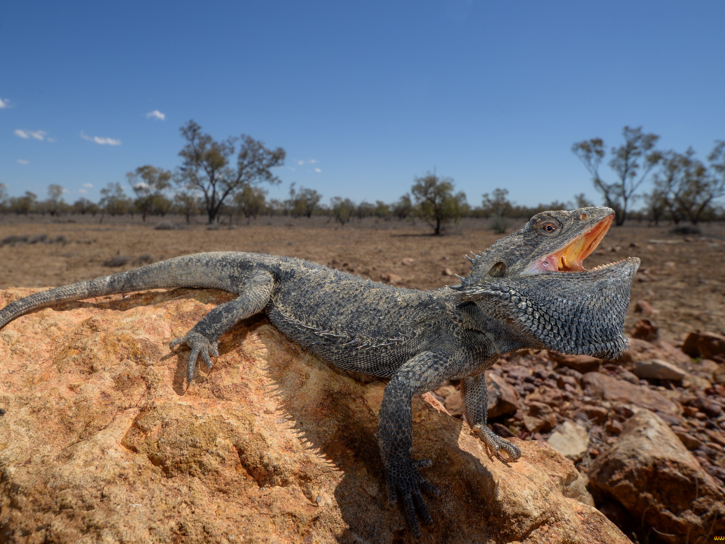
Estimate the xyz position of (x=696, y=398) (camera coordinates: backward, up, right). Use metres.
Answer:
(-3.70, -1.19, 3.11)

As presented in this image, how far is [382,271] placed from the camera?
9460mm

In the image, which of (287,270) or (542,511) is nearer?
(542,511)

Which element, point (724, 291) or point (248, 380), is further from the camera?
point (724, 291)

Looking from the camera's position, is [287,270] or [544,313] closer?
[544,313]

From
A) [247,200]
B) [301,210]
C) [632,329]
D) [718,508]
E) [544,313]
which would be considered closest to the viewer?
[544,313]

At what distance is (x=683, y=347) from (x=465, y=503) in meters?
4.67

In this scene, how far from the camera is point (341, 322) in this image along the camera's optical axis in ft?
8.25

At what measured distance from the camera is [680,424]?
11.1 ft

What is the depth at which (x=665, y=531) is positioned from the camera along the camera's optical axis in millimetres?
2383

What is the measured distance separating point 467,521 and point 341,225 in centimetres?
3640

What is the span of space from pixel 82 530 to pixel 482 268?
227 centimetres

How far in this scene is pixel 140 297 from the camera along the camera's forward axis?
3.35 m

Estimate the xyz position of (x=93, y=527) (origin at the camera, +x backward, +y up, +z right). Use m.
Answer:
(-1.44, -1.04, -1.09)

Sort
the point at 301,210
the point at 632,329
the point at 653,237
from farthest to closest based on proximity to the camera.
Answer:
the point at 301,210 → the point at 653,237 → the point at 632,329

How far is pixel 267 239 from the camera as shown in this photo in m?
18.9

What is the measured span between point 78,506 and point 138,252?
1280 cm

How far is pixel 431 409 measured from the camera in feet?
8.24

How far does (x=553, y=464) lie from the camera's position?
2526 millimetres

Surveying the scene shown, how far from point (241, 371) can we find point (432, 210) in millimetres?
22695

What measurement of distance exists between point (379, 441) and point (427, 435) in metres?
0.45

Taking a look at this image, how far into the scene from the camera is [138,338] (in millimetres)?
2506

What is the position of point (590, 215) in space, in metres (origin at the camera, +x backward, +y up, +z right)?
(-2.11, 0.31, 1.23)
